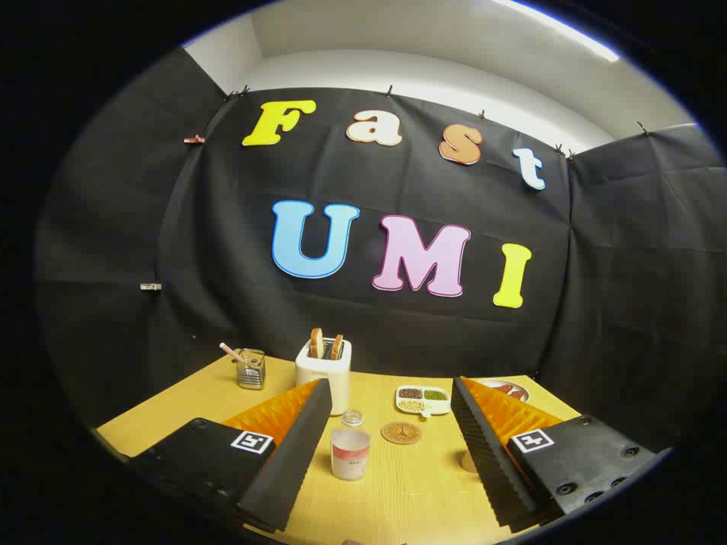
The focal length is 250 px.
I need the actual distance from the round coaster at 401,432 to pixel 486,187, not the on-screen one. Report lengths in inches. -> 41.5 inches
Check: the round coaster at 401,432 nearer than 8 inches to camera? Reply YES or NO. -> NO
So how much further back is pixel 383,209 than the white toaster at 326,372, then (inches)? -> 15.7 inches
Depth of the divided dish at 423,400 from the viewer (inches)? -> 23.0 inches
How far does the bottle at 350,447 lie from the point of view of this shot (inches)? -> 10.0 inches
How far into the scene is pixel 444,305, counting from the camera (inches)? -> 34.6 inches
